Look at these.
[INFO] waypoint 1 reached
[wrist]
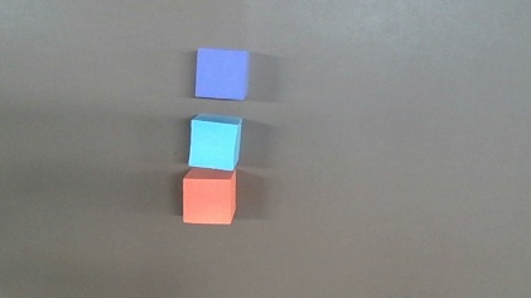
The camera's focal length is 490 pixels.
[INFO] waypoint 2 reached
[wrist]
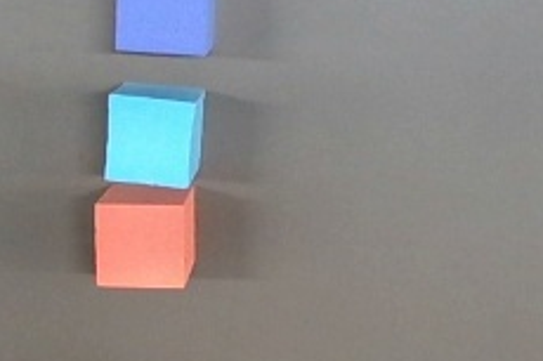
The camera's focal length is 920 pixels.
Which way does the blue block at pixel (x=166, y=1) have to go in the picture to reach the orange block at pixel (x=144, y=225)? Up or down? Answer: down
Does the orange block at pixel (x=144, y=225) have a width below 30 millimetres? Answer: nope
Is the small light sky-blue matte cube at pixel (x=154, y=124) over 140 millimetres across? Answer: nope
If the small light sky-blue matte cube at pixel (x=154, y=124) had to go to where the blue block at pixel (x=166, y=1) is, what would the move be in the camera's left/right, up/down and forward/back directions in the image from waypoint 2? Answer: right by 11 millimetres, then up by 81 millimetres, then back by 21 millimetres
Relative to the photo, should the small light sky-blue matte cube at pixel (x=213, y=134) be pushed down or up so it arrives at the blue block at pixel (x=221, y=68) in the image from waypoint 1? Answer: up
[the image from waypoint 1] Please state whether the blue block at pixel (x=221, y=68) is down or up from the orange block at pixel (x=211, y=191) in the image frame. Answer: up
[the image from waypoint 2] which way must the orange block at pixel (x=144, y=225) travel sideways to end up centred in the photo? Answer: right
